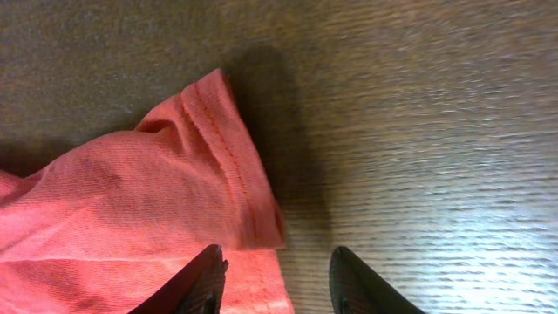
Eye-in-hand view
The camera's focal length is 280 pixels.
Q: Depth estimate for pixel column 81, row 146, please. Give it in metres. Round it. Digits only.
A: 0.11
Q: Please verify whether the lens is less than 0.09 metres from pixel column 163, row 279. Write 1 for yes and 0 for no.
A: 0
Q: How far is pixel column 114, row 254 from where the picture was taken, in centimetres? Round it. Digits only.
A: 12
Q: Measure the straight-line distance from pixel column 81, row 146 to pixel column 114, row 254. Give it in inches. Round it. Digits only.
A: 2
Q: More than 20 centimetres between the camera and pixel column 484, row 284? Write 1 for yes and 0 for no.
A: 0
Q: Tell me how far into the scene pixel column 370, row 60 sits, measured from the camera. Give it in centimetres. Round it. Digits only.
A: 9
